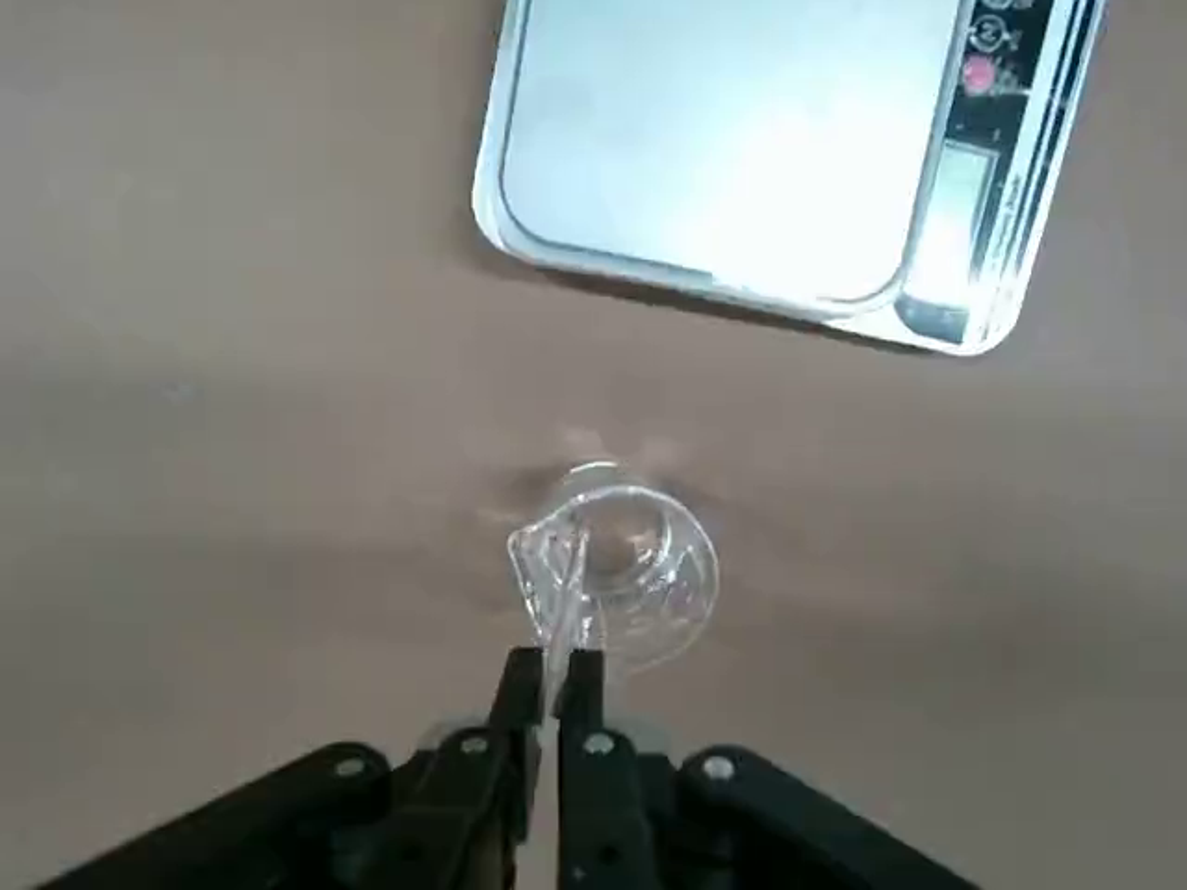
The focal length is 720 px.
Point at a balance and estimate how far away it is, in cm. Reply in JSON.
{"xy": [724, 149], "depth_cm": 23.4}
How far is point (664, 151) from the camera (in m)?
0.233
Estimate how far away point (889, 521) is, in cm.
29.4
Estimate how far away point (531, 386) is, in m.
0.277
